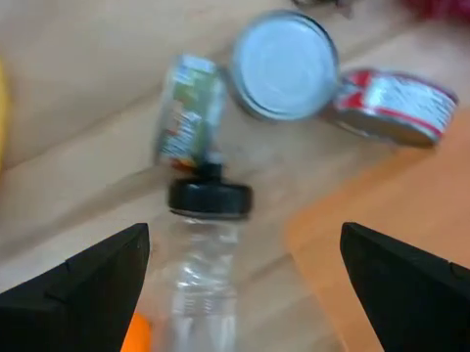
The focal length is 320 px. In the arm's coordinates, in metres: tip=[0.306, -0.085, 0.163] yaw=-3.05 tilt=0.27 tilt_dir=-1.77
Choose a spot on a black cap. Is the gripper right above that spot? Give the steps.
Black cap: pixel (211, 199)
Spot straight below the gripper: (220, 191)
Gap right in the image ≈ -0.007 m
Gap up in the image ≈ -0.006 m
Image right, in the arm's axes = (cos(yaw), sin(yaw)) = (cos(-3.05), sin(-3.05)) = (-0.996, -0.091)
Image up, in the arm's axes = (-sin(yaw), cos(yaw)) = (0.091, -0.996)
Move = gap right × image right + gap up × image up = -0.007 × (-0.996, -0.091) + (-0.006) × (0.091, -0.996) = (0.006, 0.007) m
Goal = tip + move = (0.306, -0.085) + (0.006, 0.007) = (0.312, -0.078) m
Length of the move = √(0.006² + 0.007²) = 0.009 m
Lined up (within 0.02 m)? 0.009 < 0.02, so yes
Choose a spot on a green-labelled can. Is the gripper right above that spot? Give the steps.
Green-labelled can: pixel (192, 108)
Spot straight below the gripper: (220, 191)
Gap right in the image ≈ -0.019 m
Gap up in the image ≈ 0.055 m
Image right, in the arm's axes = (cos(yaw), sin(yaw)) = (cos(-3.05), sin(-3.05)) = (-0.996, -0.091)
Image up, in the arm's axes = (-sin(yaw), cos(yaw)) = (0.091, -0.996)
Move = gap right × image right + gap up × image up = -0.019 × (-0.996, -0.091) + 0.055 × (0.091, -0.996) = (0.024, -0.053) m
Goal = tip + move = (0.306, -0.085) + (0.024, -0.053) = (0.330, -0.138) m
Length of the move = √(0.024² + (-0.053)²) = 0.058 m
Lined up (within 0.02 m)? 0.058 ≥ 0.02, so no
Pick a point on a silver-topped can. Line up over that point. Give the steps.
Silver-topped can: pixel (283, 64)
Spot straight below the gripper: (220, 191)
Gap right in the image ≈ 0.054 m
Gap up in the image ≈ 0.097 m
Image right, in the arm's axes = (cos(yaw), sin(yaw)) = (cos(-3.05), sin(-3.05)) = (-0.996, -0.091)
Image up, in the arm's axes = (-sin(yaw), cos(yaw)) = (0.091, -0.996)
Move = gap right × image right + gap up × image up = 0.054 × (-0.996, -0.091) + 0.097 × (0.091, -0.996) = (-0.045, -0.102) m
Goal = tip + move = (0.306, -0.085) + (-0.045, -0.102) = (0.261, -0.187) m
Length of the move = √((-0.045)² + (-0.102)²) = 0.111 m
Already lined up (within 0.02 m)? 0.111 ≥ 0.02, so no
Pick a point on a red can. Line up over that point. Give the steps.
Red can: pixel (396, 101)
Spot straight below the gripper: (220, 191)
Gap right in the image ≈ 0.121 m
Gap up in the image ≈ 0.062 m
Image right, in the arm's axes = (cos(yaw), sin(yaw)) = (cos(-3.05), sin(-3.05)) = (-0.996, -0.091)
Image up, in the arm's axes = (-sin(yaw), cos(yaw)) = (0.091, -0.996)
Move = gap right × image right + gap up × image up = 0.121 × (-0.996, -0.091) + 0.062 × (0.091, -0.996) = (-0.115, -0.073) m
Goal = tip + move = (0.306, -0.085) + (-0.115, -0.073) = (0.191, -0.158) m
Length of the move = √((-0.115)² + (-0.073)²) = 0.136 m
Already lined up (within 0.02 m)? 0.136 ≥ 0.02, so no
